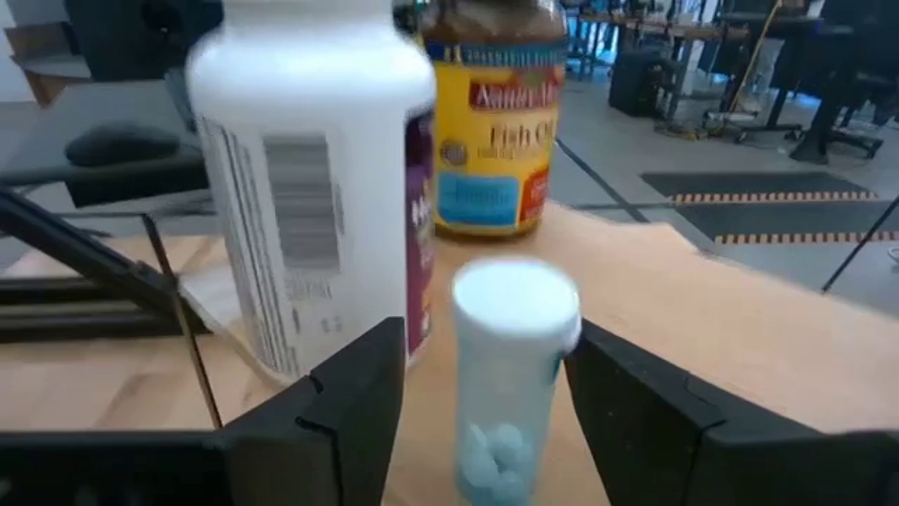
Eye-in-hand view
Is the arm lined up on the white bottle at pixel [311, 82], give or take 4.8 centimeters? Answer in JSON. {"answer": false}
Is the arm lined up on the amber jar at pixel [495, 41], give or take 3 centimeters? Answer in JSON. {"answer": false}
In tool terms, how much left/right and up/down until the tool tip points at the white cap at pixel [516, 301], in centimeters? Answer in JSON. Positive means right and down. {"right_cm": 0.4, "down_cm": -1.3}
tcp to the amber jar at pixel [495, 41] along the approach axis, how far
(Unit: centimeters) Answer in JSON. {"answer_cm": 11.2}
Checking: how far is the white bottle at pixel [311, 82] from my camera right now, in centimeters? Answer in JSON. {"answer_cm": 9.9}
